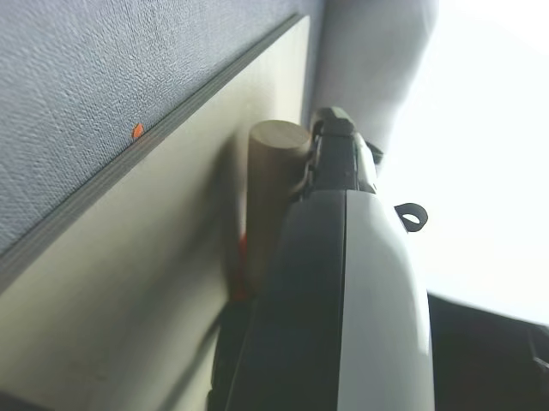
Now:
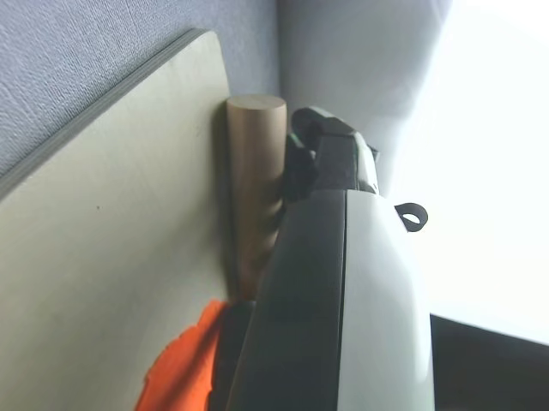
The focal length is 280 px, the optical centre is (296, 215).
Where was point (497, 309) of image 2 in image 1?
[465, 283]
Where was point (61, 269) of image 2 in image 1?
[256, 106]
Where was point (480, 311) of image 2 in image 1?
[452, 285]
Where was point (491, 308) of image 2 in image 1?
[461, 282]
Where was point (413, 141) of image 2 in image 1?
[405, 122]
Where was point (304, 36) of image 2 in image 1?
[338, 37]
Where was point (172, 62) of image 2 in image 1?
[295, 26]
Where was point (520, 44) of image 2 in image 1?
[478, 55]
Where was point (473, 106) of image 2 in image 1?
[448, 97]
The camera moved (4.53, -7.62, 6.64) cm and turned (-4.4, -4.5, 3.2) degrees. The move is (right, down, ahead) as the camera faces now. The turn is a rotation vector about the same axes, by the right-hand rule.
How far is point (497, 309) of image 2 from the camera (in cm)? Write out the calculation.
Match in image 1: (465, 283)
Lens distortion: too large to triangulate
Estimated depth ≈ 41.2 cm
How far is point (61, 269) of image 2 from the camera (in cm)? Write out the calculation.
Match in image 1: (256, 106)
Lens distortion: too large to triangulate
Estimated depth ≈ 6.6 cm
